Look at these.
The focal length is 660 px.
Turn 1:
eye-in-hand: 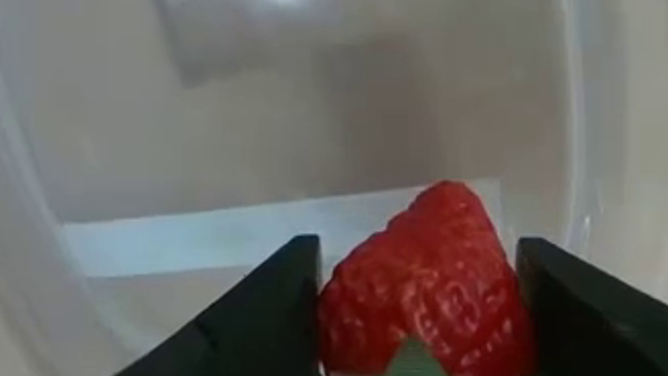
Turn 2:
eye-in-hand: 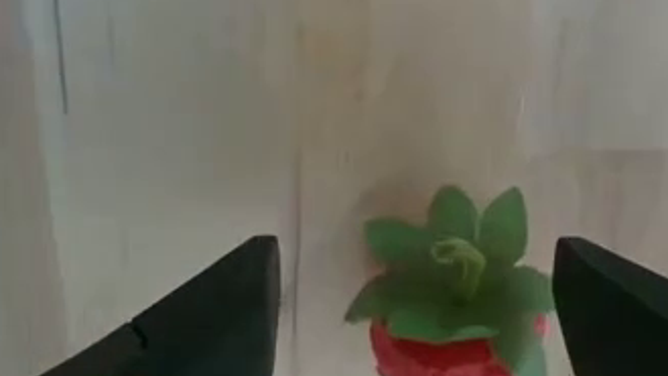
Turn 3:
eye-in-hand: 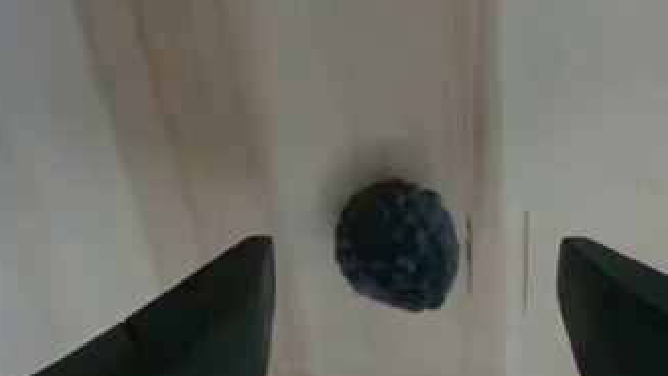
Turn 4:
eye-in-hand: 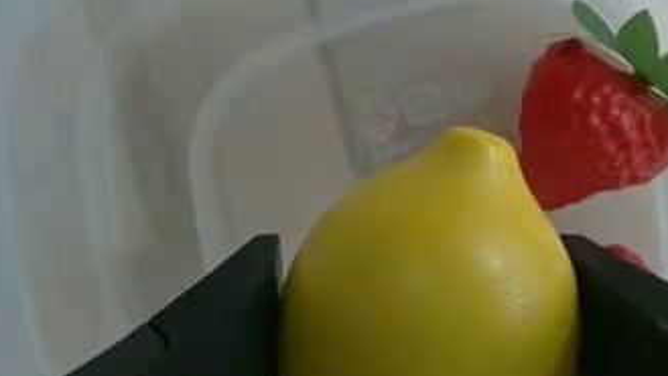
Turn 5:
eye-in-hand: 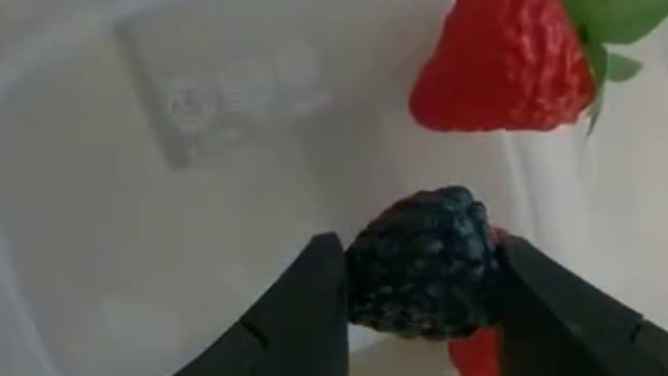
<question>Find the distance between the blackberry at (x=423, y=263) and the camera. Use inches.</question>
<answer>3.8 inches</answer>
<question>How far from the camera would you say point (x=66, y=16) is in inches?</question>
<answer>4.6 inches</answer>
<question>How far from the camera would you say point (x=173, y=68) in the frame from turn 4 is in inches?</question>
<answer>5.5 inches</answer>
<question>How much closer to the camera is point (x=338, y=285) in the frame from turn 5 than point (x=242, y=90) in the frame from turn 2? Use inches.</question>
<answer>1.3 inches</answer>
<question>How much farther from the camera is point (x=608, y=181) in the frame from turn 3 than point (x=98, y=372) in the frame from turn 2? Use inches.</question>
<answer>2.6 inches</answer>
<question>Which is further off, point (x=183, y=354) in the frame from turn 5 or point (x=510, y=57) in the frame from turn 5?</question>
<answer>Point (x=183, y=354) in the frame from turn 5</answer>
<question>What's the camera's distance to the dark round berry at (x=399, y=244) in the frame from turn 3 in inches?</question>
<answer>4.5 inches</answer>
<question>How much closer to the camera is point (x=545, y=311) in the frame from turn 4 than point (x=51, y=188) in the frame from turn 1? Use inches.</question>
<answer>2.0 inches</answer>
